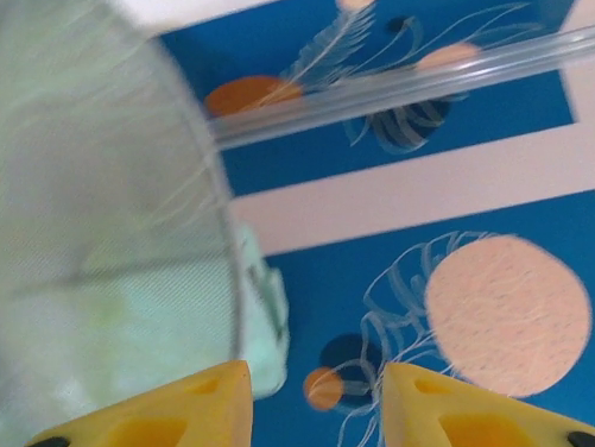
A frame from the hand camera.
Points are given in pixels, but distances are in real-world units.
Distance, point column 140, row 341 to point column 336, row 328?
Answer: approx 429 mm
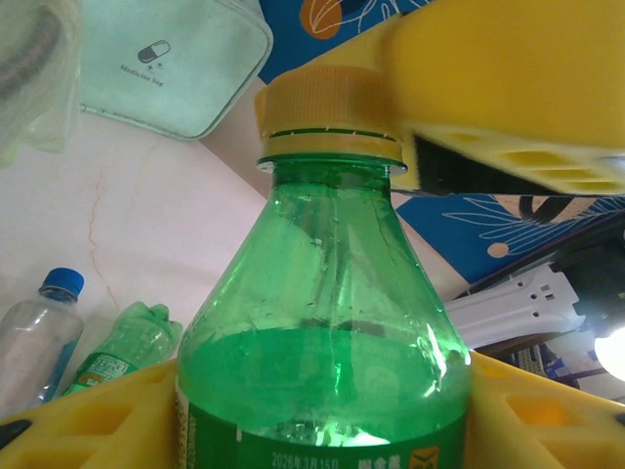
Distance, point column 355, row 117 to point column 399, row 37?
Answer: approx 15 mm
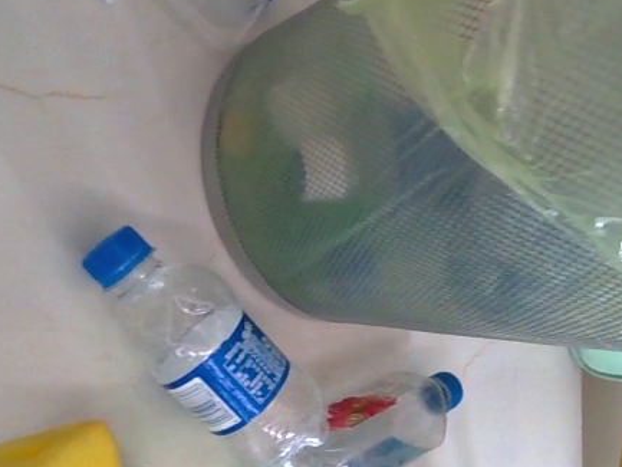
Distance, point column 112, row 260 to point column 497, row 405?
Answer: approx 425 mm
